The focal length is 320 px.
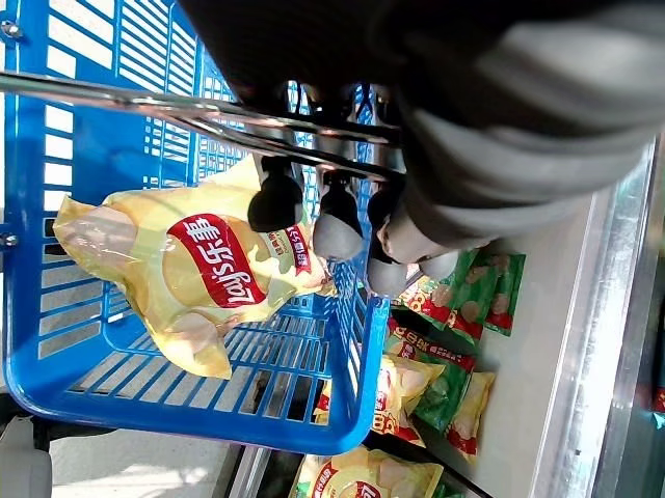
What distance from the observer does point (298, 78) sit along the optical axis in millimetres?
75

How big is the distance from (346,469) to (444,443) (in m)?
0.191

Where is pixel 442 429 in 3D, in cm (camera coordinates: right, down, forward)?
(19.0, 29.9, 60.7)

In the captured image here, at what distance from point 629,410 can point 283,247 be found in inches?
13.36

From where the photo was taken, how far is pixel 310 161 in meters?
0.110

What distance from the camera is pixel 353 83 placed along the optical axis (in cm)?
7.4

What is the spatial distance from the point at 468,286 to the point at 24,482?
71.7cm

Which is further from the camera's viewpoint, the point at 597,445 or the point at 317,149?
the point at 597,445

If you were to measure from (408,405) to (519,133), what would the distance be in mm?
594

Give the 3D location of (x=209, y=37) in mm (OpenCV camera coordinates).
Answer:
(-28, -49, 68)

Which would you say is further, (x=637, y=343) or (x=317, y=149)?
(x=637, y=343)

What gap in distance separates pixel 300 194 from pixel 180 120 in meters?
0.050

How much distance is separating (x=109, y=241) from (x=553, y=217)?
223 mm

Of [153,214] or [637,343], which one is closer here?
[153,214]

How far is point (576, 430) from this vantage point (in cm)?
28.8

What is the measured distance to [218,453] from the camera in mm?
681

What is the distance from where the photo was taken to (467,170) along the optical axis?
0.056 meters

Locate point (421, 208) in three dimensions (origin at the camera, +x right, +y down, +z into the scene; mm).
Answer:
(19, -14, 74)

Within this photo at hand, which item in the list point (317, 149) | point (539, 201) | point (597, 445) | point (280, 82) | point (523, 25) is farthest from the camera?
point (597, 445)

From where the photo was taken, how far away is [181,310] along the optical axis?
203 mm

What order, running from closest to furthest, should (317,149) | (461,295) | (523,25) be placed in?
(523,25), (317,149), (461,295)

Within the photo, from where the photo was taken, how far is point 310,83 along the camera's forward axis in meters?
0.077

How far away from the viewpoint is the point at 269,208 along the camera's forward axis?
120 millimetres
